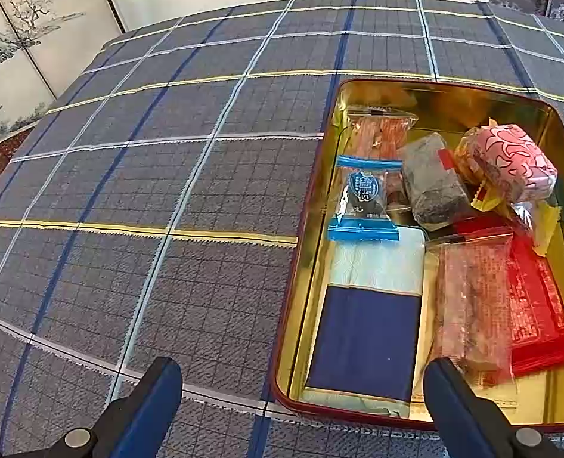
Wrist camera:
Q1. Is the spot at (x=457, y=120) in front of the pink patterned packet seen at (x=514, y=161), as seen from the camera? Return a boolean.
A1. false

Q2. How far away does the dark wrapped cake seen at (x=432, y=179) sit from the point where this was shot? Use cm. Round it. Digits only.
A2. 21

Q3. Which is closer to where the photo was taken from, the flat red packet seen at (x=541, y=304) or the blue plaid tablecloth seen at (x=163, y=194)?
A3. flat red packet

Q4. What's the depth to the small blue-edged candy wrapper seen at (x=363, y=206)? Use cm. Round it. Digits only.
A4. 22

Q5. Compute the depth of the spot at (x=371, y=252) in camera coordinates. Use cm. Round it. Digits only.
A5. 21

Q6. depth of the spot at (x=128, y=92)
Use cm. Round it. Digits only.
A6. 44

